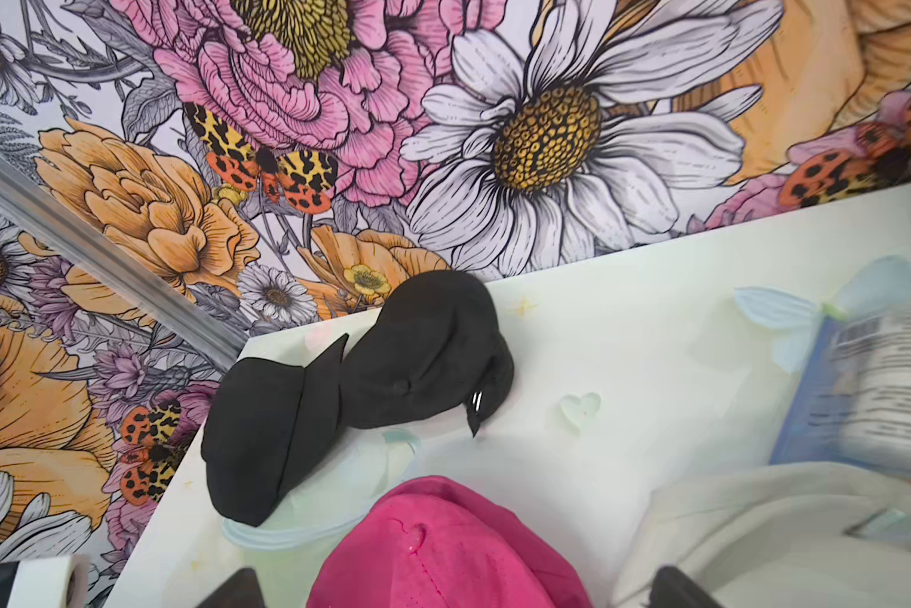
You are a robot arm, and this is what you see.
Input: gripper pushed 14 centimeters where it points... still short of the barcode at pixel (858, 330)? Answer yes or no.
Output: Yes
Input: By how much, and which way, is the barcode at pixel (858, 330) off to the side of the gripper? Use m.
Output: Right 0.26 meters
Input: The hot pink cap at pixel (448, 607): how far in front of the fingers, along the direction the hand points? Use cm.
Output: 10 centimeters
